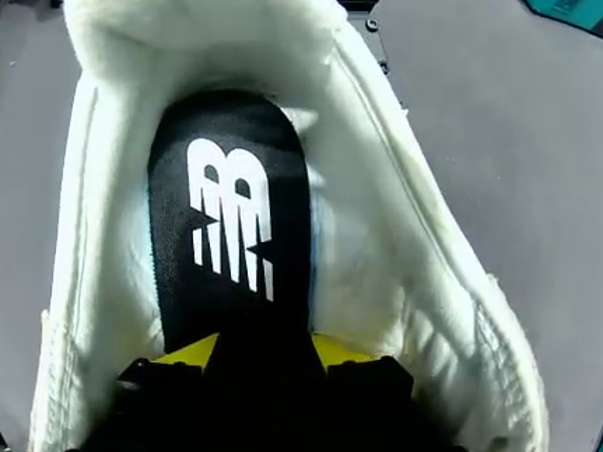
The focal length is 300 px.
The photo places the spot at pixel column 181, row 111 at a depth of 9.2 centimeters.
The estimated depth of the spot at pixel column 183, row 302 from the camera is 9.6 centimeters.
The estimated depth of the spot at pixel column 25, row 346 from the camera is 13.0 centimeters.
Measured from the camera, the spot at pixel column 225, row 241 is 9.8 centimeters away.
The distance between the lens and the spot at pixel column 18, row 281 is 13.4 centimeters.
The camera sees the spot at pixel column 460, row 93 at a depth of 14.3 centimeters.
As the crow flies, the spot at pixel column 18, row 281 to the spot at pixel column 183, row 302 is 16.0 centimeters.
Measured from the camera, the spot at pixel column 477, row 185 is 13.8 centimeters away.
